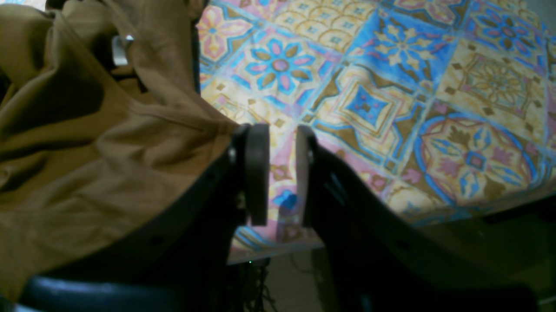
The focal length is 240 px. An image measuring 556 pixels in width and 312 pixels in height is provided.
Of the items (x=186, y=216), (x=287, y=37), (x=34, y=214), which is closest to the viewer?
(x=186, y=216)

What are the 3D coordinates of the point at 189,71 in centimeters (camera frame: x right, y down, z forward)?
(-8.0, -7.7, 21.6)

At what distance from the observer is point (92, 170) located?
0.591 feet

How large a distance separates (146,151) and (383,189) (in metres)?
0.183

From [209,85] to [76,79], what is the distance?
0.350ft

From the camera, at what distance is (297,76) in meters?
0.221

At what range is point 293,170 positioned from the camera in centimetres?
18.0

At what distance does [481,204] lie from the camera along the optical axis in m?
0.174

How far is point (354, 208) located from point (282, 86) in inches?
6.58

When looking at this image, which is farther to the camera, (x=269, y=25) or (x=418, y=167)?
(x=269, y=25)

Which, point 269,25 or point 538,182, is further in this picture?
point 269,25

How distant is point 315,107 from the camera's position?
20.5cm

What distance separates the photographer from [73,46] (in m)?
0.190

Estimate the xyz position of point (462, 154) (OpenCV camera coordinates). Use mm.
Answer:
(143, -1, 184)

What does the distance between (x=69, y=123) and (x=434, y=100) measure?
1.019 ft

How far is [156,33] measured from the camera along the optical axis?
22.4 cm

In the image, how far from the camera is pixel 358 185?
0.255ft

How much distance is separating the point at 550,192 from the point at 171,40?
13.76 inches

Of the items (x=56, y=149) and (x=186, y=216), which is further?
(x=56, y=149)

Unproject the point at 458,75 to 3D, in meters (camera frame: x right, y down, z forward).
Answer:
(0.166, -0.075, 0.218)

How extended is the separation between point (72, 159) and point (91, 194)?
0.137 ft

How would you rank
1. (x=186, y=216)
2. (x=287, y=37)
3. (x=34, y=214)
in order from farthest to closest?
1. (x=287, y=37)
2. (x=34, y=214)
3. (x=186, y=216)

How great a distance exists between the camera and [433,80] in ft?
0.709
